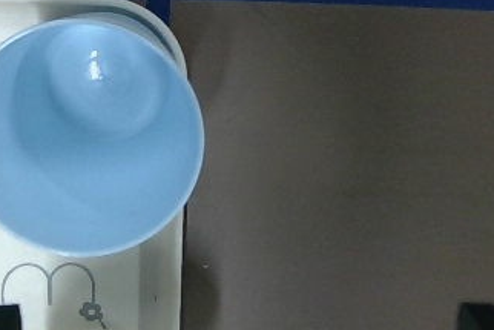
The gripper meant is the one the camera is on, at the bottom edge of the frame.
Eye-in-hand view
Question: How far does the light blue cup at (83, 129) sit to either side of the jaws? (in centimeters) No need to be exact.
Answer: 6 centimeters left.

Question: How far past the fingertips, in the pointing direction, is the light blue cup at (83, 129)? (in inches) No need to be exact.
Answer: Roughly 6 inches.

